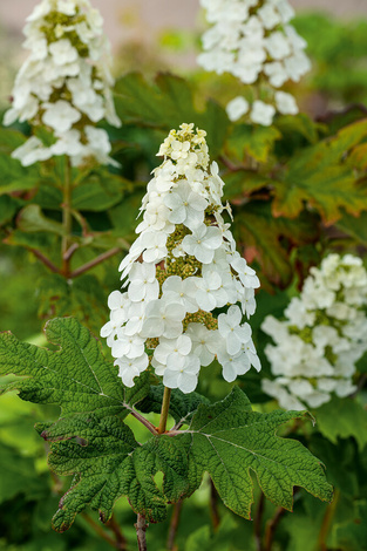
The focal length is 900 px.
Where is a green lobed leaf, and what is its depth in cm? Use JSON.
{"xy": [249, 451], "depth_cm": 56.4}
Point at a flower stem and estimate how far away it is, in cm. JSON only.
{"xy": [66, 217], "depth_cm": 97.5}
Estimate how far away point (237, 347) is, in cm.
56.2
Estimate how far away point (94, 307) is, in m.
0.93
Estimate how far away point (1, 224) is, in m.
1.00
